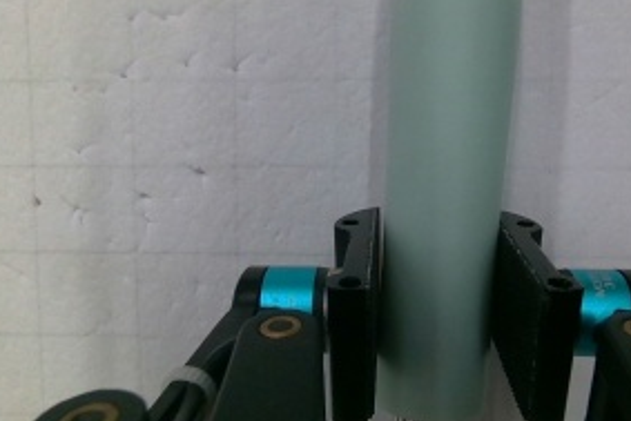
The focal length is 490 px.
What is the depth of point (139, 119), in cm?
10.9
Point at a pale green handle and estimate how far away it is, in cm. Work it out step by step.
Position in the image: (455, 1)
Opposite edges: (385, 184), (501, 193)
Size in the image = sqrt((501 - 385)^2 + (193 - 184)^2) = 116 px
Real size: about 2.0 cm
Distance = focal length * real size / size in the image = 490 * 2.0 / 116 = 8.4 cm
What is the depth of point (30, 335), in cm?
11.3
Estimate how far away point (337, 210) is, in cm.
11.0
